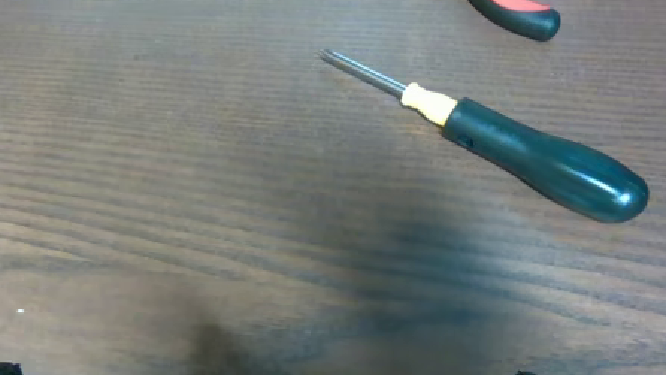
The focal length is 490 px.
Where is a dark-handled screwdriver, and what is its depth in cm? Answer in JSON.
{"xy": [563, 168], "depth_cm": 18.1}
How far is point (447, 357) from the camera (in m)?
0.170
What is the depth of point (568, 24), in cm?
23.3
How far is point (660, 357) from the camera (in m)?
0.160
